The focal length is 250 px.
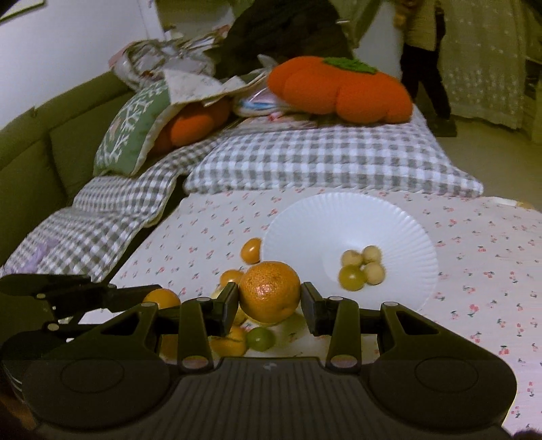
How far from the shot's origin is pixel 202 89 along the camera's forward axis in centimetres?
60.3

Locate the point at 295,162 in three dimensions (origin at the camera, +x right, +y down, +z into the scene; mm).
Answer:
(49, -128, 461)

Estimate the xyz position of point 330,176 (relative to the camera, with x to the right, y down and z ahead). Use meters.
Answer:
(0.110, -0.097, 0.437)

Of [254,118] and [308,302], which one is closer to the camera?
[308,302]

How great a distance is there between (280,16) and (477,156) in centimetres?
138.3

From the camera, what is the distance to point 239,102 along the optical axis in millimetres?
676

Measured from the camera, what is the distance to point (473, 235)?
0.288 meters

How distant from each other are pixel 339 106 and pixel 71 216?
769 millimetres

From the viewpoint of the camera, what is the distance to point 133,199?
530mm

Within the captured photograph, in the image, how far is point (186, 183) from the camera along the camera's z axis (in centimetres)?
55.4

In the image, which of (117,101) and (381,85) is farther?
(117,101)

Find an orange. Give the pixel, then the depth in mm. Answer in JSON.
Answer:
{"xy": [270, 291], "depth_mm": 134}

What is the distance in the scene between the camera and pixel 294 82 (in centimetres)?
48.0

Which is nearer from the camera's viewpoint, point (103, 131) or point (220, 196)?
point (220, 196)

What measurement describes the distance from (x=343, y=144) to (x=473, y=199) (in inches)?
10.52

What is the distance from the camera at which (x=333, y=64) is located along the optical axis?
1.627ft

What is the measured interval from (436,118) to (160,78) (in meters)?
1.910

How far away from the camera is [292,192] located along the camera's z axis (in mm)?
453
